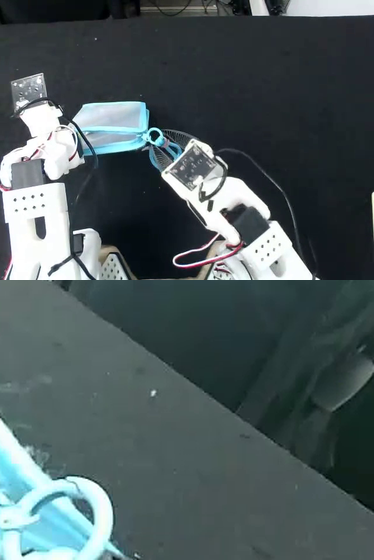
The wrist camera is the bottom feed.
### Which has the lower depth value, the spot at (200, 495) or the spot at (232, 362)? Tell me briefly.
The spot at (200, 495), by the look of it.

### Which has the lower depth value, the spot at (139, 550) or the spot at (285, 497)? Tell me briefly.
The spot at (139, 550), by the look of it.

### Which has the lower depth value, the spot at (193, 352) or the spot at (364, 511)? Tell me briefly.
The spot at (364, 511), by the look of it.

### How much distance separates the camera from the spot at (155, 471)? Tell me briefly.
Roughly 38.9 cm.

